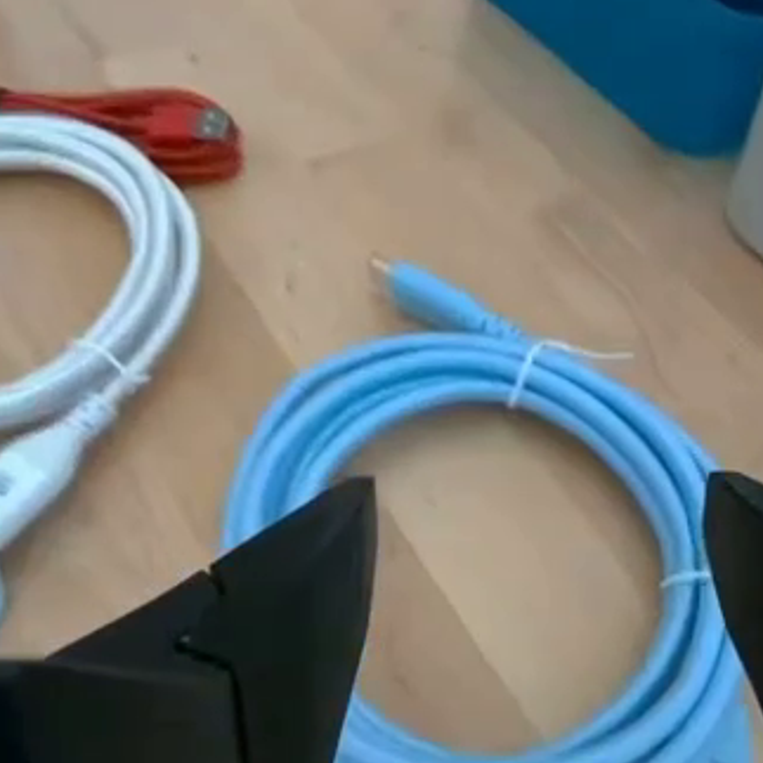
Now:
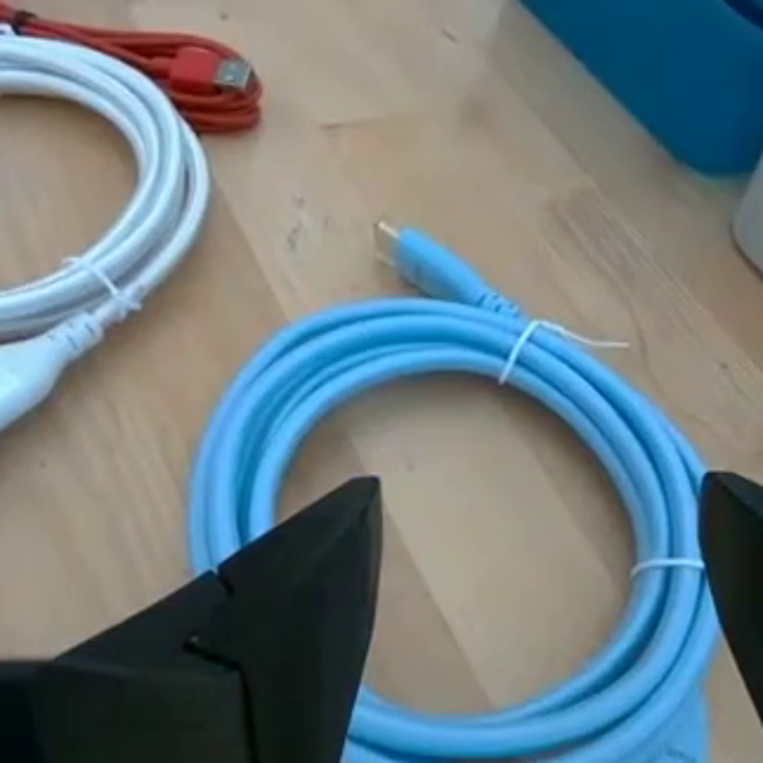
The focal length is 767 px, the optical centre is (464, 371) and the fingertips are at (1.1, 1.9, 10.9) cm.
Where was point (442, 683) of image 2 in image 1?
[491, 721]
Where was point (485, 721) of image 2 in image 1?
[534, 758]
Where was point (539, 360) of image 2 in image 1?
[547, 382]
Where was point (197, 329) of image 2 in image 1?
[207, 390]
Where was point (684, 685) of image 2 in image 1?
[722, 699]
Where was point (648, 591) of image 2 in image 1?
[678, 607]
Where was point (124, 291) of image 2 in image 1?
[130, 367]
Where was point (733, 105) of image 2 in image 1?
[713, 88]
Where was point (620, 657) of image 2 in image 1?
[658, 676]
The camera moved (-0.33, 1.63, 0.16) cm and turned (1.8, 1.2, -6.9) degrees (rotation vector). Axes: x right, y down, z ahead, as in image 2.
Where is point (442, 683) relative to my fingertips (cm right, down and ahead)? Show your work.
Same point in image 1: (491, 721)
Lens distortion: small
With the camera's turn undone = (491, 721) rotated by (-1.8, -1.2, 6.9) degrees = (431, 750)
Shift in y = 750 - 683 = 67 px
Pixels from centre = 750 - 371 = 379 px
Depth = (focal length * move down - pixels from centre * move ahead) / shift = (767 * 1.63 - 379 * 0.16) / 67 = (1250.21 - 60.64) / 67 = 1189.57 / 67 = 17.8 cm
Right of the camera = (x - centre x) * depth / focal length = (442 - 464) * 17.8 / 767 = -0.5 cm
Down from the camera = (y - centre y) * depth / focal length = (683 - 371) * 17.8 / 767 = 7.2 cm
From the fingertips = (right, down, depth) - fingertips = (-0.5, 7.2, 17.8) - (1.1, 1.9, 10.9) = (-1.6, 5.3, 6.9) cm
Between the fingers? no
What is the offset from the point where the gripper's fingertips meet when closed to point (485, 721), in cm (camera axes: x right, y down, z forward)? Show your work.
Same point in image 1: (534, 758)
Lens distortion: small
With the camera's turn undone = (534, 758) rotated by (-1.8, -1.2, 6.9) degrees = (470, 793)
Shift in y = 793 - 721 = 72 px
Pixels from centre = 793 - 371 = 422 px
Depth = (focal length * move down - pixels from centre * move ahead) / shift = (767 * 1.63 - 422 * 0.16) / 72 = (1250.21 - 67.52) / 72 = 1182.69 / 72 = 16.4 cm
Right of the camera = (x - centre x) * depth / focal length = (485 - 464) * 16.4 / 767 = 0.4 cm
Down from the camera = (y - centre y) * depth / focal length = (721 - 371) * 16.4 / 767 = 7.5 cm
From the fingertips = (right, down, depth) - fingertips = (0.4, 7.5, 16.4) - (1.1, 1.9, 10.9) = (-0.7, 5.6, 5.5) cm
Between the fingers? no
